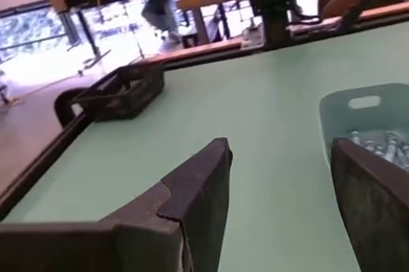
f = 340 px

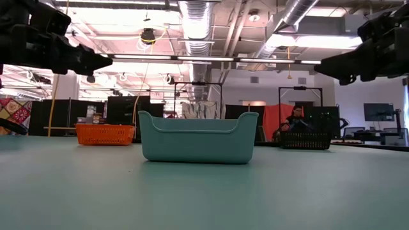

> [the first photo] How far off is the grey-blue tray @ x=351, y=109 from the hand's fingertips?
30.9 centimeters
